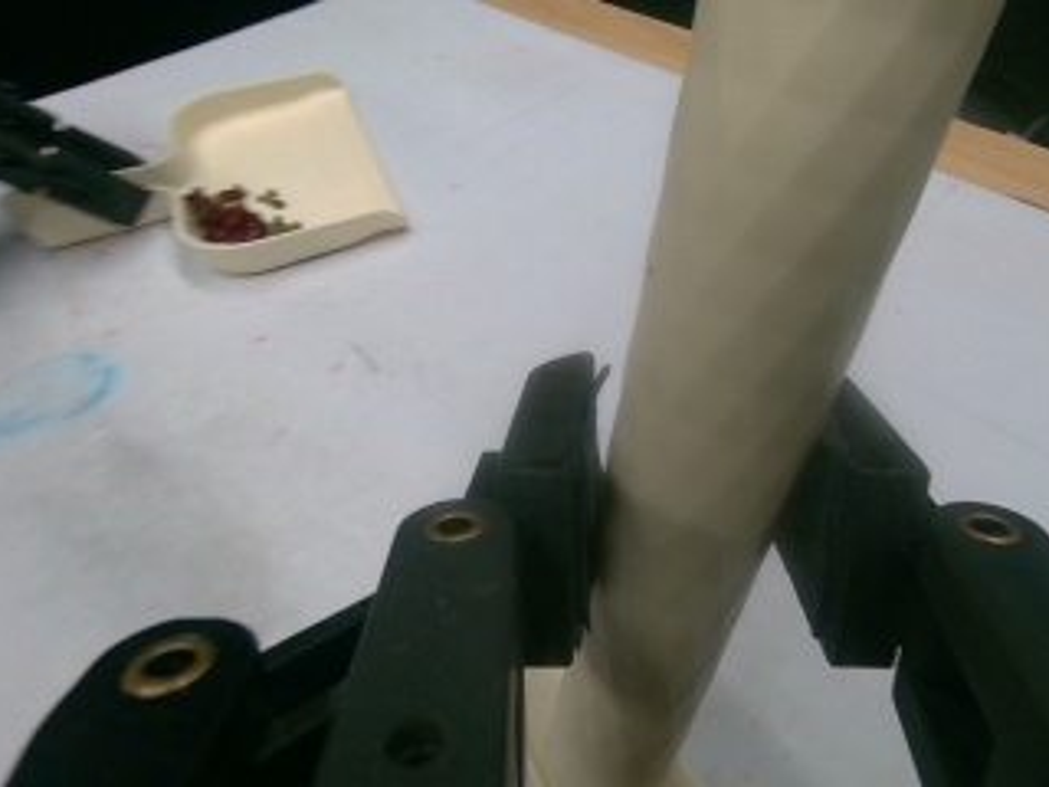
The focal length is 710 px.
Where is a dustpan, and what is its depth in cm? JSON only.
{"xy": [267, 139], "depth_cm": 43.3}
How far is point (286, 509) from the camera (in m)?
0.26
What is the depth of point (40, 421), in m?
0.29
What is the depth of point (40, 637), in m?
0.23
